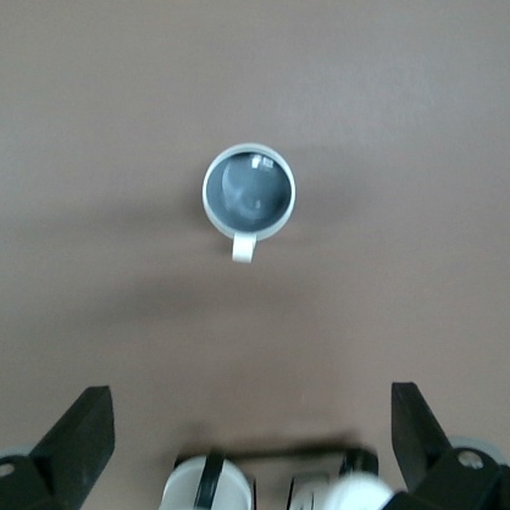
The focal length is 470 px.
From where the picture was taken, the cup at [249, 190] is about 49 cm away.
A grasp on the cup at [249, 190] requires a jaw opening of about 9 cm.
